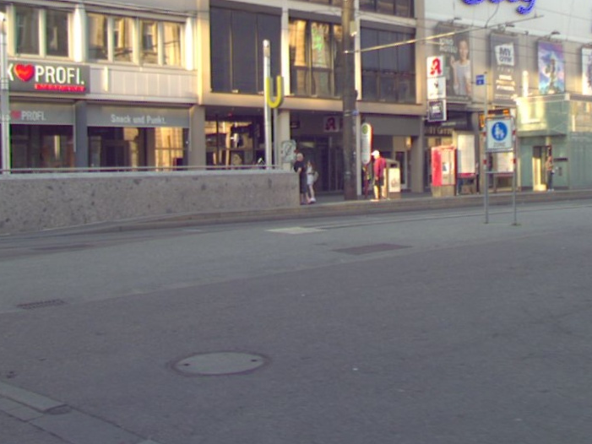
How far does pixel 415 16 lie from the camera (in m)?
41.6

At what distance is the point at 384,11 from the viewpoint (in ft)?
132

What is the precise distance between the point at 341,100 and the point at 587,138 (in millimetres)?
12021

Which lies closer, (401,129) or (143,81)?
(143,81)

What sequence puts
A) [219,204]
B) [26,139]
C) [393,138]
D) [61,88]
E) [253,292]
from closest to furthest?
1. [253,292]
2. [219,204]
3. [61,88]
4. [26,139]
5. [393,138]

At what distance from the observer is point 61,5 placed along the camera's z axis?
29639 mm

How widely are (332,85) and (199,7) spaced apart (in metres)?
7.91

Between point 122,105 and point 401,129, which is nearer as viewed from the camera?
point 122,105

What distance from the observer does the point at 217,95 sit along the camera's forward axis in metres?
33.6

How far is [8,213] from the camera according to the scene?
2111cm

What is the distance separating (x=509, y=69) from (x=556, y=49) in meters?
5.04

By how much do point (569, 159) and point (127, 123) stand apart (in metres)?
20.6

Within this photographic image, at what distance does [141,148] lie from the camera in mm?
36368

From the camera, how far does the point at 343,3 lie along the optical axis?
3158 centimetres

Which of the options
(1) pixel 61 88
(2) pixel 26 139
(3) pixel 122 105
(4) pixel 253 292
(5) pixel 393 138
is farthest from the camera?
(5) pixel 393 138

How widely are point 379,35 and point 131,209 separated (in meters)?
20.7

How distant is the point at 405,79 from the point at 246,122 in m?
8.25

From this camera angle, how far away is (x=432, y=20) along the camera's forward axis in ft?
140

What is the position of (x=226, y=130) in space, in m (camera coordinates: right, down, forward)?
(-3.38, -4.33, 40.88)

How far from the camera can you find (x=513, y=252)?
12197mm

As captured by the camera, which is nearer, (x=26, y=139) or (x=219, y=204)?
(x=219, y=204)

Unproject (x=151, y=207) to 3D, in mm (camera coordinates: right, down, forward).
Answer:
(-4043, -409, 23718)

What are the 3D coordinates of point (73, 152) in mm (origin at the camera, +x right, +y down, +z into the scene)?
(-8016, -2434, 30231)
